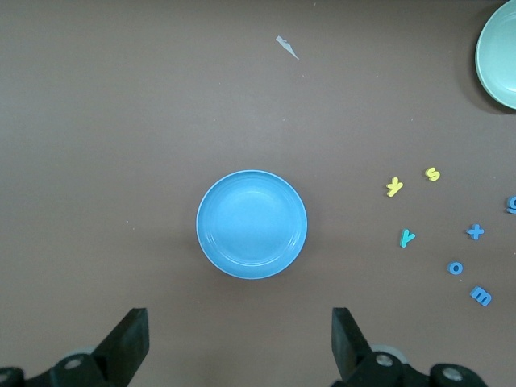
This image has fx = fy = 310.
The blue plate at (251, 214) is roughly 20 cm across.
